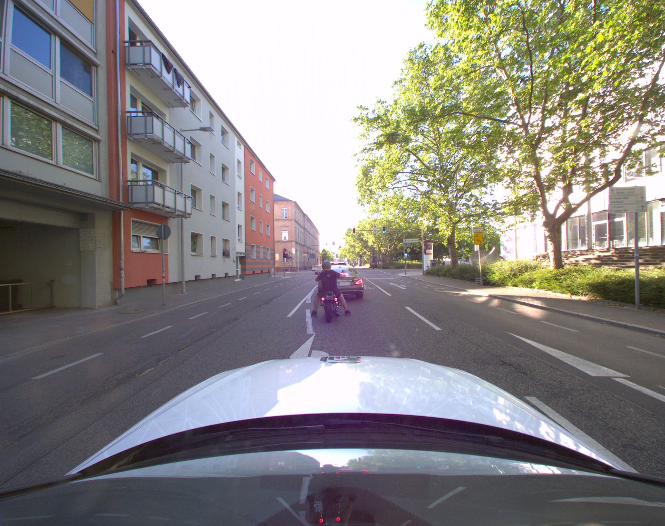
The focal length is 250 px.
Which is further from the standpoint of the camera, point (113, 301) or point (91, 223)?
point (113, 301)

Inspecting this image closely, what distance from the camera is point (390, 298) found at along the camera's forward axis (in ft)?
34.8

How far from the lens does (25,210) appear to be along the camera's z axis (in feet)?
24.1

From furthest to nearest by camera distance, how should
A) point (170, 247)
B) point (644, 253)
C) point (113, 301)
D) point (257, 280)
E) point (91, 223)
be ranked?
point (257, 280)
point (644, 253)
point (170, 247)
point (113, 301)
point (91, 223)

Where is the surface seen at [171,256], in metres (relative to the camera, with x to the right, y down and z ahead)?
(-8.36, -0.22, 12.53)

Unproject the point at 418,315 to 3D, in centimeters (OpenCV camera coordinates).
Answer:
(232, 151, 706)

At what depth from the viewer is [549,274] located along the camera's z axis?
10665mm

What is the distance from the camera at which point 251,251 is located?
976 inches

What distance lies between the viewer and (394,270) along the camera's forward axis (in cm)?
4295

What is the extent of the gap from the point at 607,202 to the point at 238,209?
2144cm

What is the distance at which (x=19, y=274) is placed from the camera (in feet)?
29.8

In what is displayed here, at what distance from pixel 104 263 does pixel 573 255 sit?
89.2ft

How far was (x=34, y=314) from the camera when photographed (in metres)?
7.72

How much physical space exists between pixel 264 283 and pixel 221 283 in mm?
3272

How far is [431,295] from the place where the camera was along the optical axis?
37.1 ft

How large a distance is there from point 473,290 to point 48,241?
18.1 m

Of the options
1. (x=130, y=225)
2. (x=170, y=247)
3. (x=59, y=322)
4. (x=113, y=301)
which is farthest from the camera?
(x=170, y=247)

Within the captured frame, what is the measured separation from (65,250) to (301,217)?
50328 millimetres

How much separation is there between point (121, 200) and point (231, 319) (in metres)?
7.01

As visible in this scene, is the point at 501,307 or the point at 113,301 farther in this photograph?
the point at 113,301

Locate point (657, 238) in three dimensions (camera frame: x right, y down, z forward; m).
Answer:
(22.97, -1.63, 17.87)

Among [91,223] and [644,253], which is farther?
[644,253]

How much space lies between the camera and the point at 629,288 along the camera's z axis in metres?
7.76
